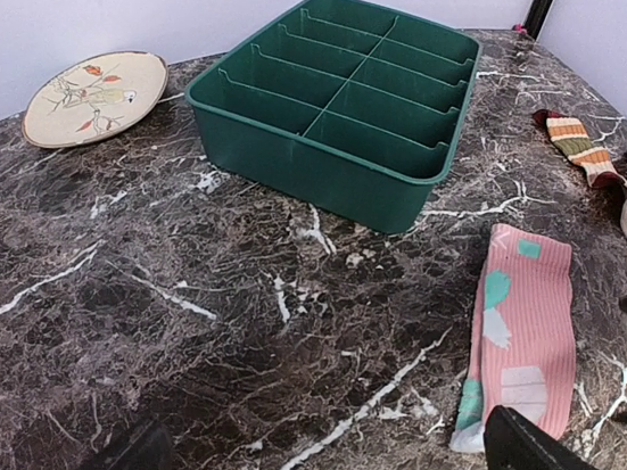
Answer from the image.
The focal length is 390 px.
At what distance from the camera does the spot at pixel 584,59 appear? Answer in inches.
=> 25.1in
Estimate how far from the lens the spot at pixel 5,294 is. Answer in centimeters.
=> 28.0cm
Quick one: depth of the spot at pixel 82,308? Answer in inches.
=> 11.1in
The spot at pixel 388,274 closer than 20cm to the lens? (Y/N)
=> N
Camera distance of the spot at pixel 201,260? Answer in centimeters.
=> 31.9cm
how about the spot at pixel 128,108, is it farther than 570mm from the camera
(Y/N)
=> N
